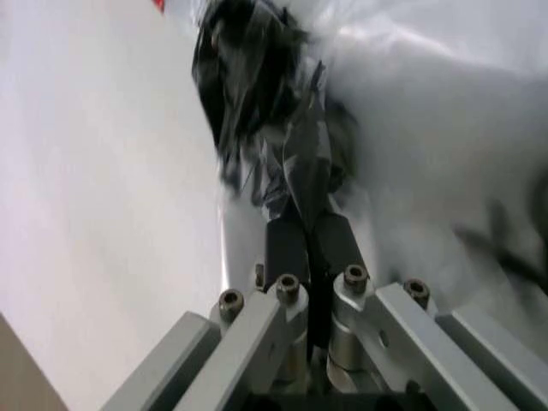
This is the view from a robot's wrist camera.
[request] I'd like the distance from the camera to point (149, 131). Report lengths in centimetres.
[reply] Approximately 25.6 cm
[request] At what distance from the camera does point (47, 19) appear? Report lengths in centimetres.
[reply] Approximately 27.6 cm
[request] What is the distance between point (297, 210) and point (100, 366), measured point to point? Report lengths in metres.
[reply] Approximately 0.519 m
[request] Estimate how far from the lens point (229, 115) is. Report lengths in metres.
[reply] Approximately 0.151 m
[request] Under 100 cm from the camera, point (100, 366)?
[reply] Yes
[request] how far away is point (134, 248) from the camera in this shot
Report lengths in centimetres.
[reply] Approximately 32.5 cm
